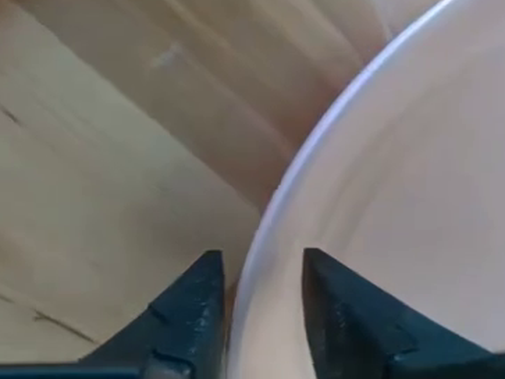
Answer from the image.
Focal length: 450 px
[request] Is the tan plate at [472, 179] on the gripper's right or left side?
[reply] right
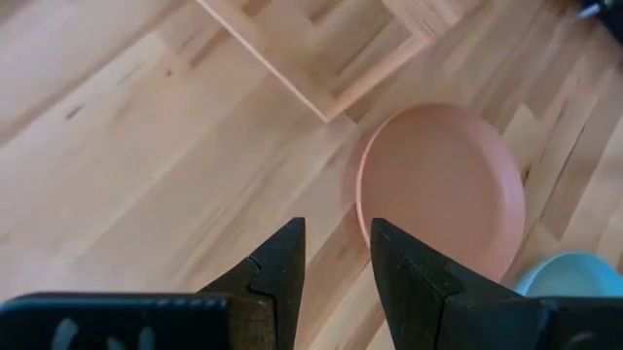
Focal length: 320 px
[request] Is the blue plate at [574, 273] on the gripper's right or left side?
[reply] right
